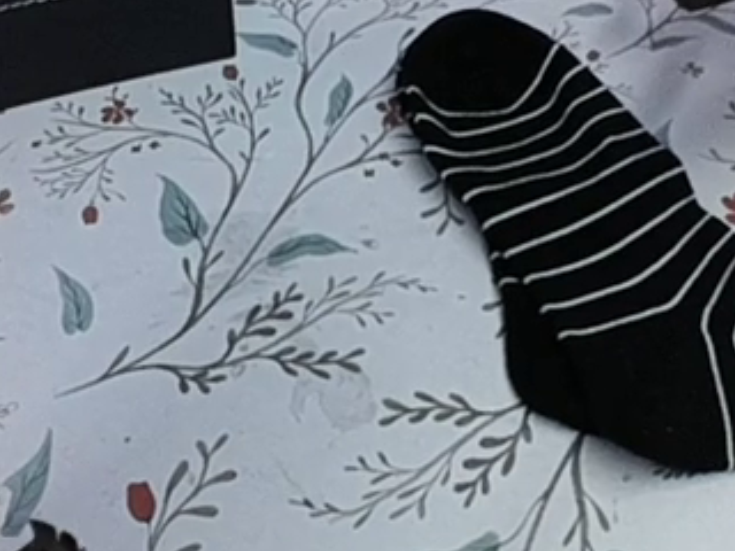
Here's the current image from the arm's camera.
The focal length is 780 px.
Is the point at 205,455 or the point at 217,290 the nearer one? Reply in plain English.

The point at 205,455 is closer to the camera.

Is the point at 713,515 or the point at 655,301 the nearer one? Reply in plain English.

The point at 713,515 is closer to the camera.

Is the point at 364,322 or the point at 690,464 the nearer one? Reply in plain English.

The point at 690,464 is closer to the camera.

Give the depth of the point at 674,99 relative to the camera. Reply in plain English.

That's 29.3 centimetres.

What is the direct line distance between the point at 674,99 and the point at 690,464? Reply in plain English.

They're about 16.3 centimetres apart.

